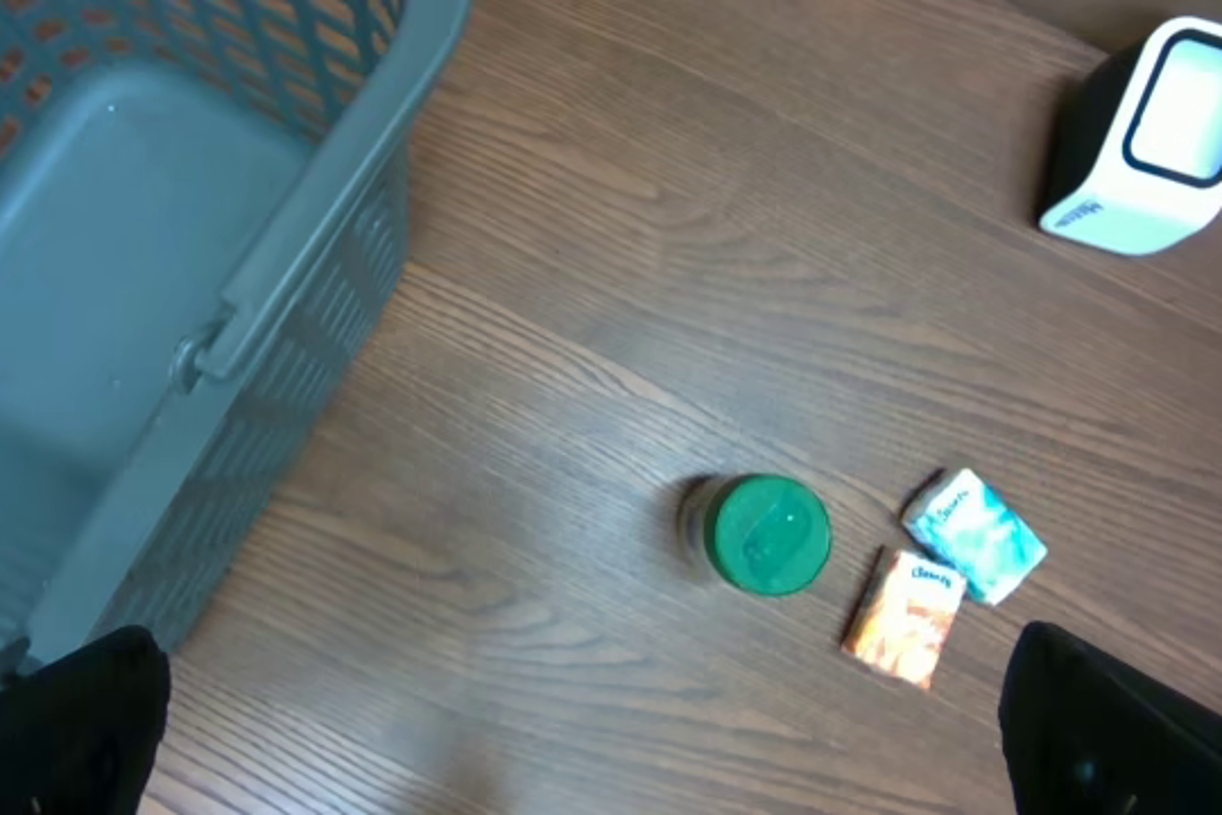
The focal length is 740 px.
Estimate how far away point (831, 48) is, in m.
0.521
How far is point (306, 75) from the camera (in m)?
0.411
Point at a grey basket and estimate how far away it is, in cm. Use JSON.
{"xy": [123, 182], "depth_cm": 46.8}
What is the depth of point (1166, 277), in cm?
52.3
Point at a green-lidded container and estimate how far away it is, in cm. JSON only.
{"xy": [752, 517], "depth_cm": 39.5}
